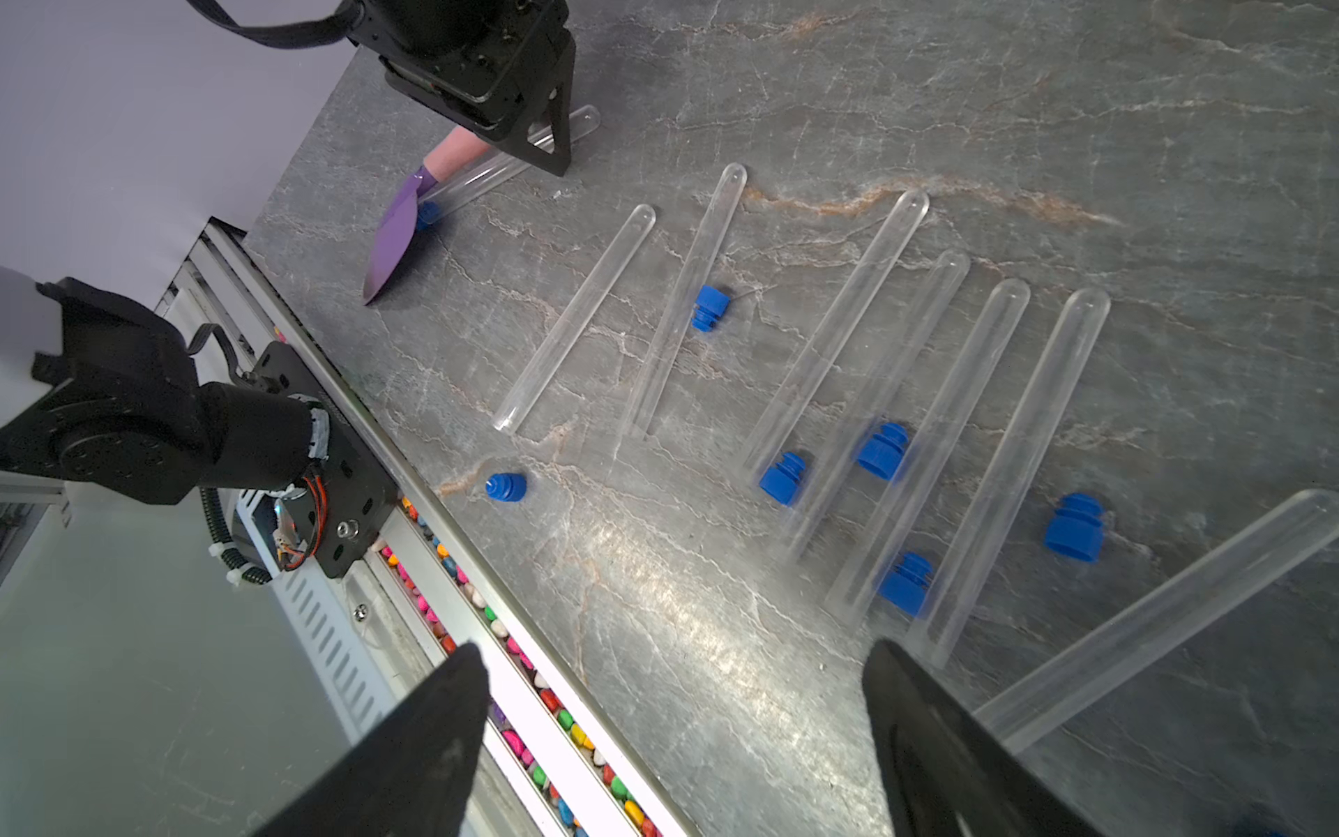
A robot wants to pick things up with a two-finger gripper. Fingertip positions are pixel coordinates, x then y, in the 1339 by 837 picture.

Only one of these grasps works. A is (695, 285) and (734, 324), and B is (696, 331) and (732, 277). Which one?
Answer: A

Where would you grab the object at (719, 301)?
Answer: [[690, 272], [733, 346]]

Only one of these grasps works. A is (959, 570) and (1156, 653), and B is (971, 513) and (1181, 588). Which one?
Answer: B

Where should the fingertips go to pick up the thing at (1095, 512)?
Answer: [[1015, 504], [1140, 548]]

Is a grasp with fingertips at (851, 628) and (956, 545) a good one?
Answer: No

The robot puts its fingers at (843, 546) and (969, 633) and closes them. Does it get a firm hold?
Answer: Yes

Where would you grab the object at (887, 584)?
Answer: [[867, 548], [946, 626]]

